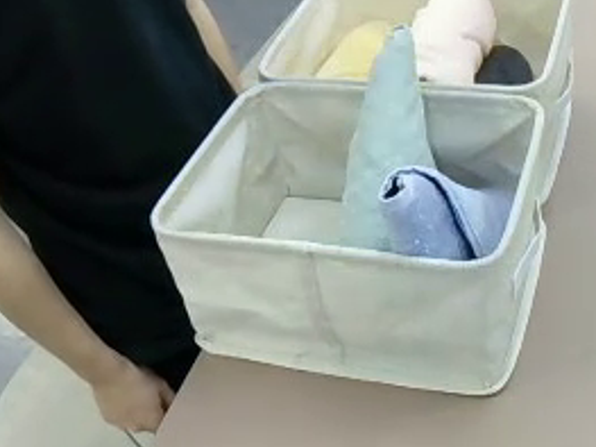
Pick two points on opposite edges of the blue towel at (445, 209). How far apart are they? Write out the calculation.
Real span ≈ 5.6 cm
Opposite edges: (441, 256), (448, 177)
Span in pixels = √((448 − 441)² + (256 − 177)²) = 79 px
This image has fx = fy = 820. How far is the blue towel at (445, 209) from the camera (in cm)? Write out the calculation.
Depth = focal length × real span ÷ span in pixels = 820 × 5.6 ÷ 79 = 58.1 cm
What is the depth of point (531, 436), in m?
0.62
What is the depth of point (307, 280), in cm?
59.6
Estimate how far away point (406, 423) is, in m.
0.64
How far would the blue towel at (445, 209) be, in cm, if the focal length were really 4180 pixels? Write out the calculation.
Depth = focal length × real span ÷ span in pixels = 4180 × 5.6 ÷ 79 = 296.3 cm
